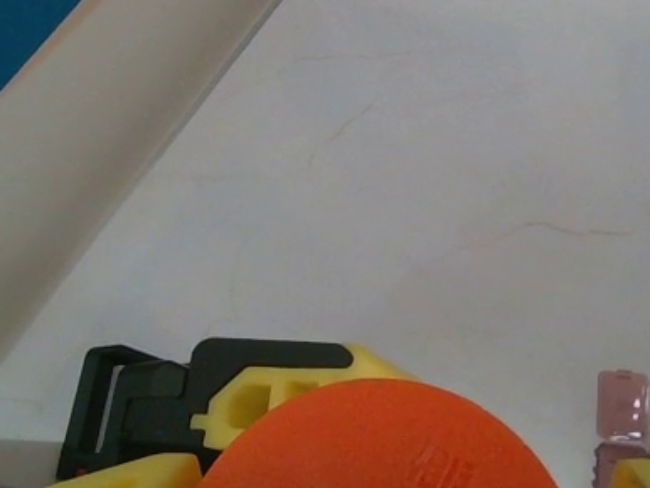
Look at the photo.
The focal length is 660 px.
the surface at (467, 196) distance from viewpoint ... 517 mm.
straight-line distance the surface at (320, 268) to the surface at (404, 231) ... 75 mm.
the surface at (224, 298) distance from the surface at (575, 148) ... 311 mm.
